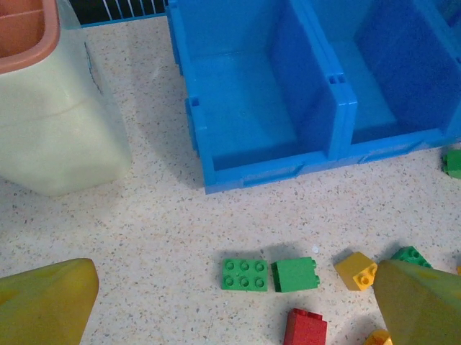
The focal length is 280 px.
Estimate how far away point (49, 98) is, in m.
0.19
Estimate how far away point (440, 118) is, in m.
0.34
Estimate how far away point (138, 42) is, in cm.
43.8
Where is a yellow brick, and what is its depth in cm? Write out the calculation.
Pixel: (356, 270)
Edge pixels: (348, 256), (369, 287)
Size in pixels = √((369 - 348)² + (287 - 256)²) = 37 px
Real size ≈ 3.9 cm
Depth = focal length · real size / size in pixels = 280 · 3.9 / 37 = 29.5 cm
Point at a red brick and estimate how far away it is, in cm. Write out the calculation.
Pixel: (305, 327)
Edge pixels: (286, 326), (326, 330)
Size in pixels = √((326 - 286)² + (330 - 326)²) = 40 px
Real size ≈ 4.1 cm
Depth = focal length · real size / size in pixels = 280 · 4.1 / 40 = 28.7 cm
